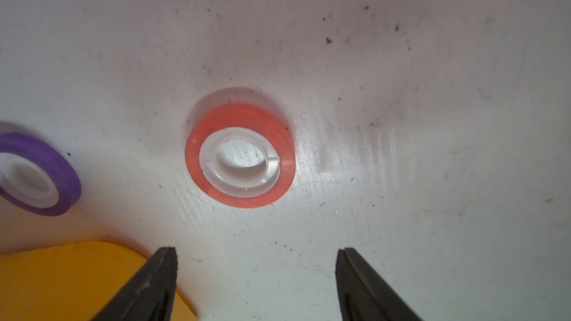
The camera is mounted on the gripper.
If this photo were turned upside down, which would then appear lower in it: the red tape roll located at x=236, y=115 or the purple tape roll located at x=22, y=168?
the red tape roll
When passing the purple tape roll located at x=22, y=168 over to the red tape roll located at x=236, y=115, does the object travel leftward in the photo?
no
Which way do you tap the purple tape roll located at x=22, y=168, left or right in this view, to close the gap between it and the red tape roll located at x=236, y=115?
right
